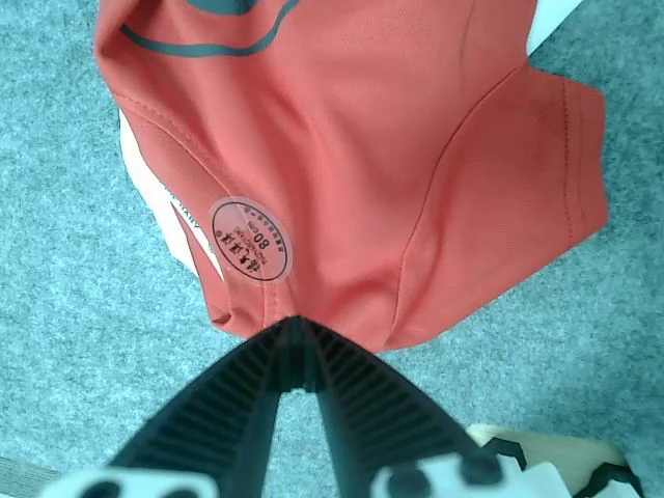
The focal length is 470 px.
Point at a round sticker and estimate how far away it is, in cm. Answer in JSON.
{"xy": [252, 241], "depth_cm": 17.3}
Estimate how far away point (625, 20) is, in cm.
18.9
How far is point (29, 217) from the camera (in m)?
0.245
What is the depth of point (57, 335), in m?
0.258
